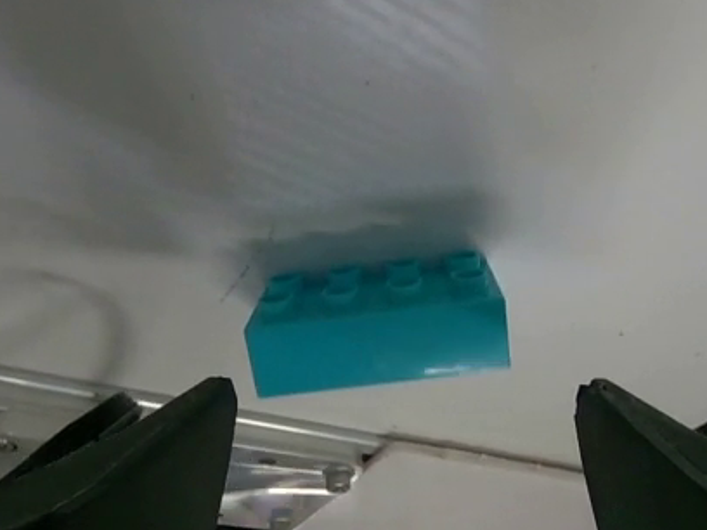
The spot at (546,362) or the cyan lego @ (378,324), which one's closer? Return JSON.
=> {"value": "cyan lego @ (378,324)"}
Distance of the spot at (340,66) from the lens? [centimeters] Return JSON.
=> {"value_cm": 13.9}
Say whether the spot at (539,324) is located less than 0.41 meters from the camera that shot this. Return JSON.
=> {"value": true}
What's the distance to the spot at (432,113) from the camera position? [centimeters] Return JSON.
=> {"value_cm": 14.8}
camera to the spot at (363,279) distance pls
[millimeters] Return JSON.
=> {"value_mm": 176}
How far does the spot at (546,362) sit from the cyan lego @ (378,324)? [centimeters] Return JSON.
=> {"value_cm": 9.5}
